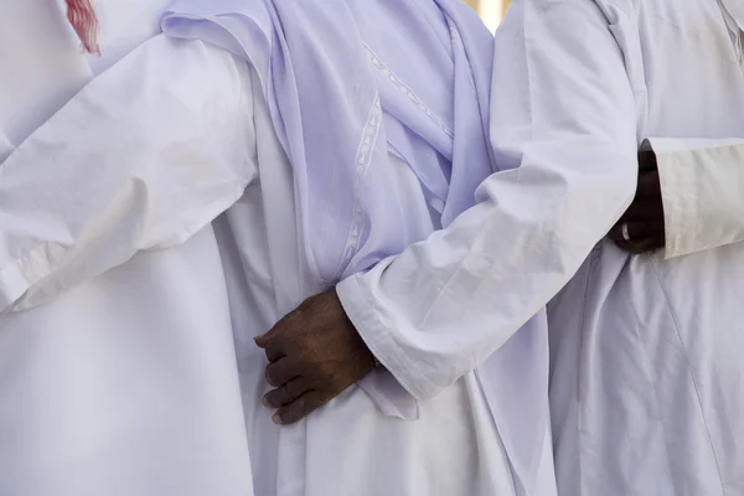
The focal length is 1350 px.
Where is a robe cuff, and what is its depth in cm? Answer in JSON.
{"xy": [381, 336], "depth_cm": 140.4}
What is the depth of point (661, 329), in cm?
151.7
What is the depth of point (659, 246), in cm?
150.8
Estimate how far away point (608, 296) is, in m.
1.564
